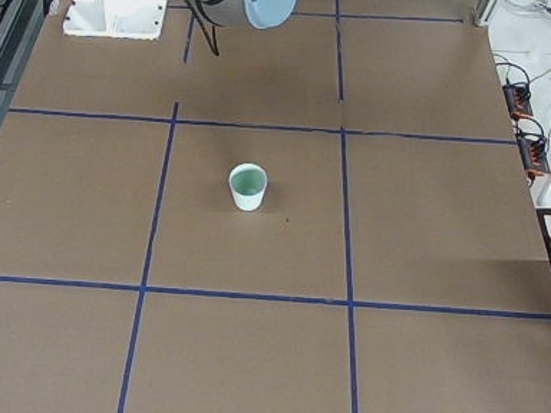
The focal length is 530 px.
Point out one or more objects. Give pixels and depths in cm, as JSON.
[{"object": "orange black connector strip", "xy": [533, 149], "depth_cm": 128.1}]
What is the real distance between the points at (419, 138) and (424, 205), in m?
0.177
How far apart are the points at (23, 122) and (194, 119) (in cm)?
40.2
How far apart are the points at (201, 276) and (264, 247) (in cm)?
13.8
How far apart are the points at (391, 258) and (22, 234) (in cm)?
75.1
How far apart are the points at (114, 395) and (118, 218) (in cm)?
33.9
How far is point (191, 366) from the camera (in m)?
0.940
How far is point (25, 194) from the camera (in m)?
1.141
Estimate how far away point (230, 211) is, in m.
1.116
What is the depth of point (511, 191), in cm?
114.6
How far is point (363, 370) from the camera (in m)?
0.937
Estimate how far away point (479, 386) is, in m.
0.922
